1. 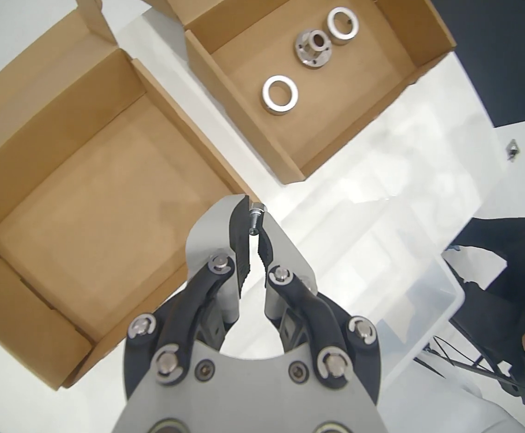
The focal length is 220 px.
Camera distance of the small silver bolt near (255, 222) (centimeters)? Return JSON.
{"answer_cm": 12.0}
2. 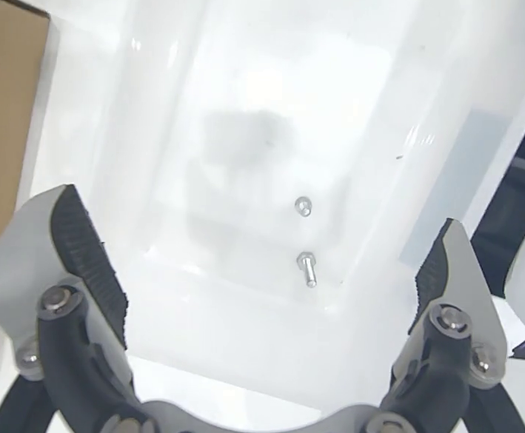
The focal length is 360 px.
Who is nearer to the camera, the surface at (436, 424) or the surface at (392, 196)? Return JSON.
{"answer": "surface at (436, 424)"}
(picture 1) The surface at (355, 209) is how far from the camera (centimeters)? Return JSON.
{"answer_cm": 36.5}
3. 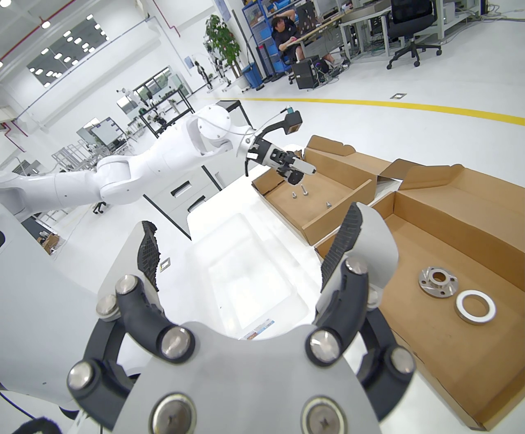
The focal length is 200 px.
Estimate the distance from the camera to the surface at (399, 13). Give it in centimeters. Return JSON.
{"answer_cm": 226.0}
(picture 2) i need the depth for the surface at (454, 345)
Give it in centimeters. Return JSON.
{"answer_cm": 7.7}
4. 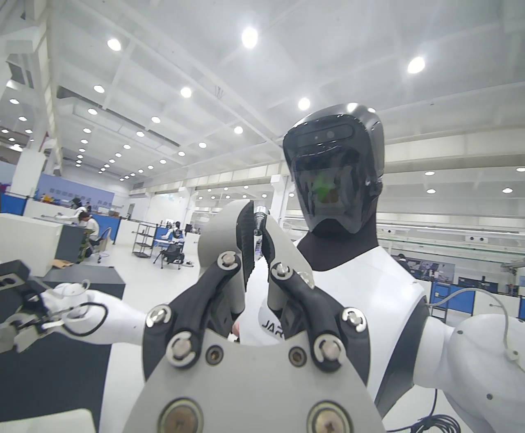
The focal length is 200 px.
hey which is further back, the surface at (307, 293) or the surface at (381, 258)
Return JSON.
{"answer": "surface at (381, 258)"}
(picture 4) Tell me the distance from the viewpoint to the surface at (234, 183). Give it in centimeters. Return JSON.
{"answer_cm": 761.5}
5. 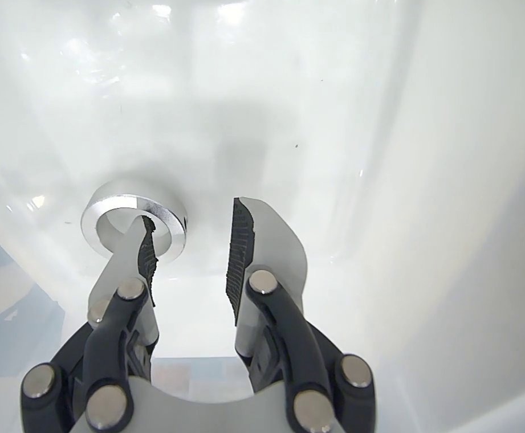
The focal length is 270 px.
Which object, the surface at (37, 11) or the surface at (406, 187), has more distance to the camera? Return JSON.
{"answer": "surface at (406, 187)"}
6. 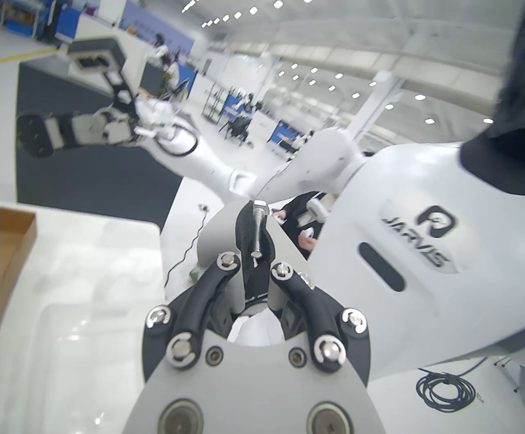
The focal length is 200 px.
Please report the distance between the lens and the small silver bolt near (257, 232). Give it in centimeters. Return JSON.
{"answer_cm": 12.9}
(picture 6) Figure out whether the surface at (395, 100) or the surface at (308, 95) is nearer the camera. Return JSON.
{"answer": "surface at (395, 100)"}
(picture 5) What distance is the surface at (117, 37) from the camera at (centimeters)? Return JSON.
{"answer_cm": 8.3}
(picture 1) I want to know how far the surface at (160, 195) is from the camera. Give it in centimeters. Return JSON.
{"answer_cm": 29.2}
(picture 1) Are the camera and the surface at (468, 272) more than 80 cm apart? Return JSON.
{"answer": true}
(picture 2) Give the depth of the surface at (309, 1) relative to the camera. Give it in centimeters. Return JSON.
{"answer_cm": 23.9}
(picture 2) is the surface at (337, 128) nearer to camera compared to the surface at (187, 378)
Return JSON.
{"answer": true}
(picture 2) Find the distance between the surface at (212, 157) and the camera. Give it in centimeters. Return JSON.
{"answer_cm": 26.8}
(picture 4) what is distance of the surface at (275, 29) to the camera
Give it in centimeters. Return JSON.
{"answer_cm": 298.1}
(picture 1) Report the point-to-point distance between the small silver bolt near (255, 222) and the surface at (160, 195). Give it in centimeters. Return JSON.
{"answer_cm": 22.0}
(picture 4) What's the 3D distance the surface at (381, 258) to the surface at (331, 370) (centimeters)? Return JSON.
{"answer_cm": 32.9}
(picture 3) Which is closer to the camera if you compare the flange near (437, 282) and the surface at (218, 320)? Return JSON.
{"answer": "flange near (437, 282)"}
